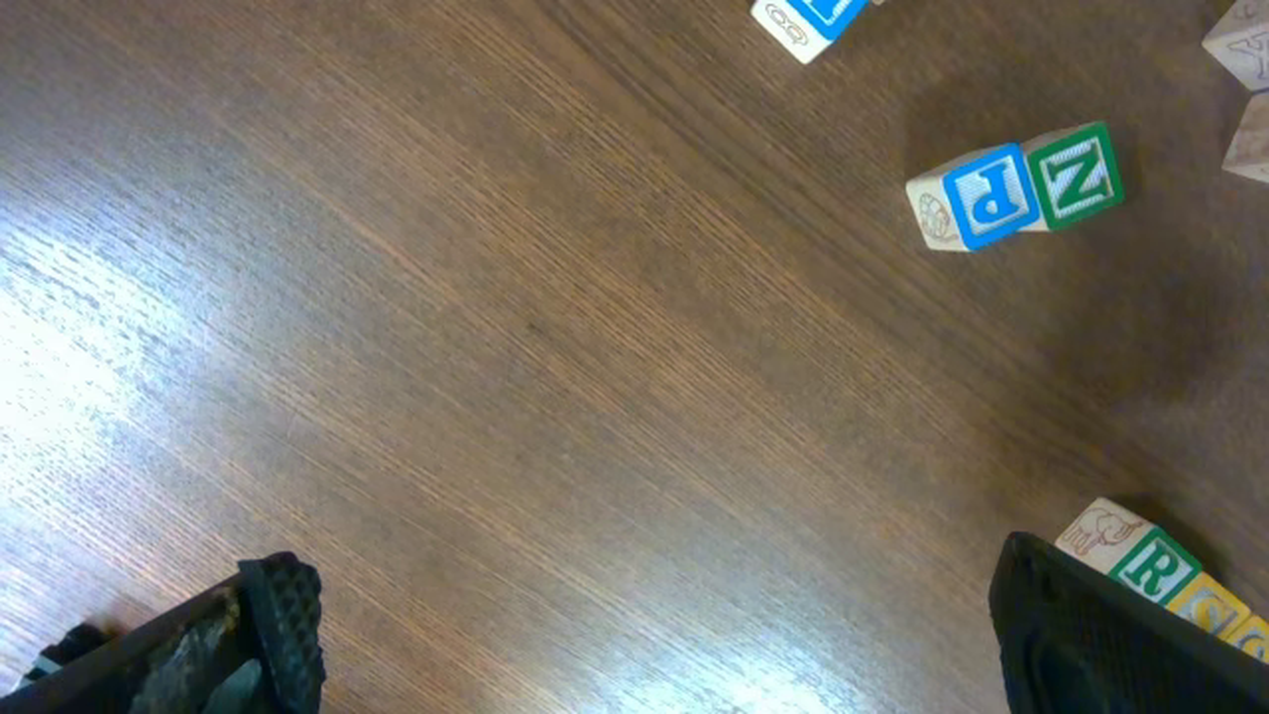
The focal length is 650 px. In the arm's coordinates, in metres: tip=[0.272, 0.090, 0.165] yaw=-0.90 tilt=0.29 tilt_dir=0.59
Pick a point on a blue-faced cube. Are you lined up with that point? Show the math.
Blue-faced cube: pixel (800, 32)
Where the gripper would land: (621, 370)
Offset right in the image ≈ 0.062 m
Offset up in the image ≈ 0.127 m
Image right, in the arm's axes = (cos(yaw), sin(yaw)) = (cos(-0.90), sin(-0.90)) = (0.622, -0.783)
Image up, in the arm's axes = (-sin(yaw), cos(yaw)) = (0.783, 0.622)
Move = offset right · image right + offset up · image up = 0.062 · (0.622, -0.783) + 0.127 · (0.783, 0.622) = (0.138, 0.030) m
New position = tip + move = (0.272, 0.090) + (0.138, 0.030) = (0.410, 0.120) m
Distance to move = √(0.138² + 0.030²) = 0.141 m
Lined up (within 0.02 m)? 0.141 ≥ 0.02, so no
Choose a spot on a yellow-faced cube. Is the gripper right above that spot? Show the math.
Yellow-faced cube: pixel (1204, 603)
Where the gripper would land: (621, 370)
Offset right in the image ≈ 0.239 m
Offset up in the image ≈ -0.091 m
Image right, in the arm's axes = (cos(yaw), sin(yaw)) = (cos(-0.90), sin(-0.90)) = (0.622, -0.783)
Image up, in the arm's axes = (-sin(yaw), cos(yaw)) = (0.783, 0.622)
Move = offset right · image right + offset up · image up = 0.239 · (0.622, -0.783) + (-0.091) · (0.783, 0.622) = (0.077, -0.244) m
New position = tip + move = (0.272, 0.090) + (0.077, -0.244) = (0.349, -0.154) m
Distance to move = √(0.077² + (-0.244)²) = 0.256 m
Lined up (within 0.02 m)? 0.256 ≥ 0.02, so no
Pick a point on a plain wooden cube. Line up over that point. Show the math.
Plain wooden cube: pixel (1236, 42)
Where the gripper would land: (621, 370)
Offset right in the image ≈ 0.233 m
Offset up in the image ≈ 0.130 m
Image right, in the arm's axes = (cos(yaw), sin(yaw)) = (cos(-0.90), sin(-0.90)) = (0.622, -0.783)
Image up, in the arm's axes = (-sin(yaw), cos(yaw)) = (0.783, 0.622)
Move = offset right · image right + offset up · image up = 0.233 · (0.622, -0.783) + 0.130 · (0.783, 0.622) = (0.247, -0.102) m
New position = tip + move = (0.272, 0.090) + (0.247, -0.102) = (0.519, -0.012) m
Distance to move = √(0.247² + (-0.102)²) = 0.267 m
Lined up before moving (within 0.02 m)? 0.267 ≥ 0.02, so no
